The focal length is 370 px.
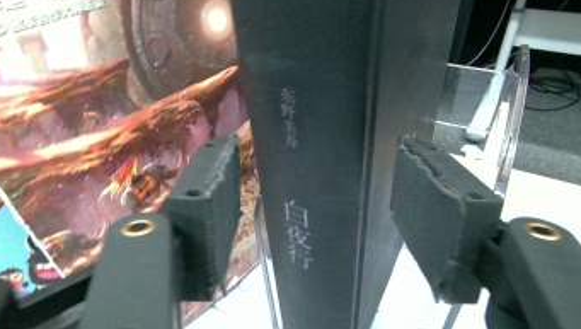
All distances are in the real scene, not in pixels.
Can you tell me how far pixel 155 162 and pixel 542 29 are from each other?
1685mm

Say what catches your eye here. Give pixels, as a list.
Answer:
- clear acrylic bookstand [489, 109]

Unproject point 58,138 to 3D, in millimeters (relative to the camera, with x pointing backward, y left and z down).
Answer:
(-153, 97, -11)

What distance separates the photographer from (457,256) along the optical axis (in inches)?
2.97

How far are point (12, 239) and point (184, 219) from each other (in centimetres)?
19.0

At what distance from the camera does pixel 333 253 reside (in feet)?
0.391

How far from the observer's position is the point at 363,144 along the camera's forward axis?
0.088 metres

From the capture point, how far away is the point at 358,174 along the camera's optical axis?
0.304 ft

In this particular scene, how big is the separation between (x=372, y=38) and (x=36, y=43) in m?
0.133

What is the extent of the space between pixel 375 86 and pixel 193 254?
0.172 ft

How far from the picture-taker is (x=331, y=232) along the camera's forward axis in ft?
0.366

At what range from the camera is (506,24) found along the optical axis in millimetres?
1551

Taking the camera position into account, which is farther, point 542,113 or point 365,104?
point 542,113

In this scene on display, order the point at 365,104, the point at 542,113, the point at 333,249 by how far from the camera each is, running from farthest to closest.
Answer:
the point at 542,113
the point at 333,249
the point at 365,104

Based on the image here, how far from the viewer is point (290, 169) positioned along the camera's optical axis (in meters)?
0.101

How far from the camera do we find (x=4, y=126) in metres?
0.139

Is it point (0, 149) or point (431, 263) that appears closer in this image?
point (431, 263)

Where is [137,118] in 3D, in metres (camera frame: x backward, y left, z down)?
(-0.176, 0.074, -0.022)
